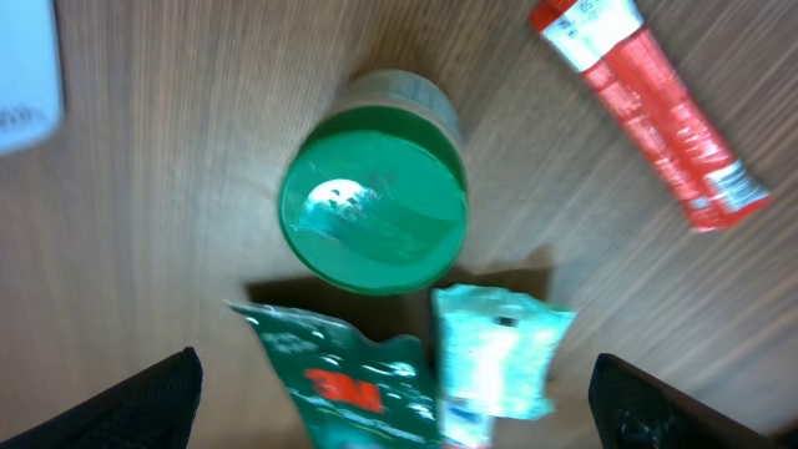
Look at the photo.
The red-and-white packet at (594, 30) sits 16.5 cm from the camera.
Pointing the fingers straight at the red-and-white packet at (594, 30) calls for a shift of 8.1 cm right and 7.5 cm up.
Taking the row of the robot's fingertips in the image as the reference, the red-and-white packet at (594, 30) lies above it.
